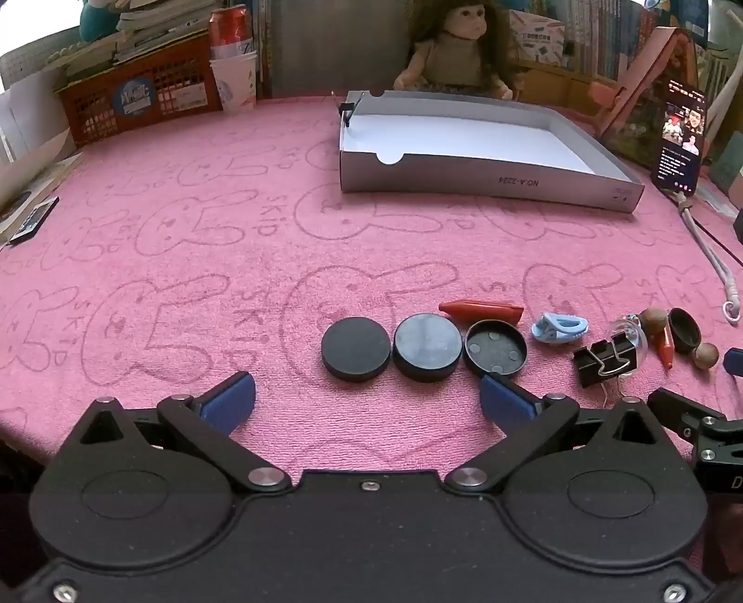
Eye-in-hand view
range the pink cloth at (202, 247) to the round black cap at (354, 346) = 0.14 m
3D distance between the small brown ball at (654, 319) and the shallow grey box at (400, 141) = 0.30 m
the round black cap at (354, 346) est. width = 0.03 m
